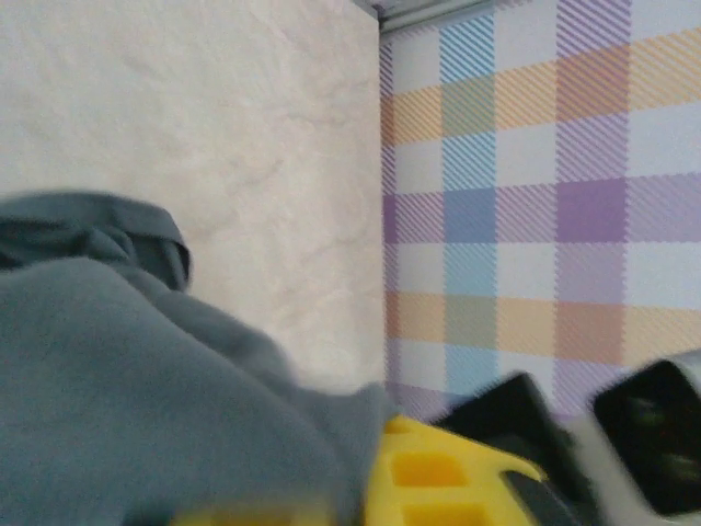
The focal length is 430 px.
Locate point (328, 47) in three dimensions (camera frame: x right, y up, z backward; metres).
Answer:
(-0.022, 0.289, -0.571)

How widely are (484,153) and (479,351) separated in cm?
32.1

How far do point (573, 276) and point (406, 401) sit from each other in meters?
0.37

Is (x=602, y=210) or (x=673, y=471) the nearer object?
(x=673, y=471)

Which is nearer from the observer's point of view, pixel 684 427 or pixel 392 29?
pixel 684 427

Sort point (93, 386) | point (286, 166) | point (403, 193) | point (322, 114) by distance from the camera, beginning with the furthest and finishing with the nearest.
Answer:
1. point (403, 193)
2. point (322, 114)
3. point (286, 166)
4. point (93, 386)

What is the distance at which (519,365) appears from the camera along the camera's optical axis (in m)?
0.68

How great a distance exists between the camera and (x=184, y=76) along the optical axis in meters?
0.39

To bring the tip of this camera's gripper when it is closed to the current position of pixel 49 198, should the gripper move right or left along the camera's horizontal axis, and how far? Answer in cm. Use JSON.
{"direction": "left", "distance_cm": 20.5}

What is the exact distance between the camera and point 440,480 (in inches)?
2.82

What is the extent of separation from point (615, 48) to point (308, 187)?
17.74 inches

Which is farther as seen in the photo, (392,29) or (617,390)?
(392,29)

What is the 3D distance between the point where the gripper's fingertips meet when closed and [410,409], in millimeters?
751

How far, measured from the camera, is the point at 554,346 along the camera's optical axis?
648 millimetres

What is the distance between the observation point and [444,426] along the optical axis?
19.9cm

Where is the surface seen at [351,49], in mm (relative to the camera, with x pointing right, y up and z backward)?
(10, 309, -616)

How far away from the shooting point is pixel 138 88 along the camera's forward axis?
14.05 inches

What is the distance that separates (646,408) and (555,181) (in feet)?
1.84

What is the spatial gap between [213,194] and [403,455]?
0.39 meters

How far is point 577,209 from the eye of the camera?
613 mm

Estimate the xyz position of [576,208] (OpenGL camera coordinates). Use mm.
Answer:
(334, 80, -614)

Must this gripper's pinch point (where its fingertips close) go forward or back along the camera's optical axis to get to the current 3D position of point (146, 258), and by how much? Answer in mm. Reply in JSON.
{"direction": "forward", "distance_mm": 252}

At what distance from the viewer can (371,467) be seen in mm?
64

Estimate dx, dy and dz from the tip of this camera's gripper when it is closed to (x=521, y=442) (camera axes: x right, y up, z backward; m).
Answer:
(0.066, -0.032, -0.068)

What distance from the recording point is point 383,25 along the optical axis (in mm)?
718

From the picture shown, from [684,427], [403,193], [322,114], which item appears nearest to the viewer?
[684,427]
